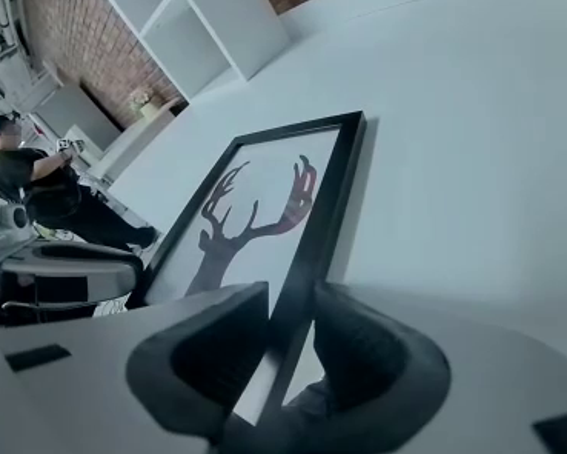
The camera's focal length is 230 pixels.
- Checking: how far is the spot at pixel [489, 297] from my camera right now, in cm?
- 8.1 cm.
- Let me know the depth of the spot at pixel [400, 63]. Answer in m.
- Around 0.195 m.
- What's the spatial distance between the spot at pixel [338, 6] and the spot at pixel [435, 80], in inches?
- Roughly 17.1 in in a straight line.
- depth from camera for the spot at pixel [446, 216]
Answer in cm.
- About 10.8 cm.
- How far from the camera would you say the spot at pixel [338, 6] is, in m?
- Roughly 0.374 m.
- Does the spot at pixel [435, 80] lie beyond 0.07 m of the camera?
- yes
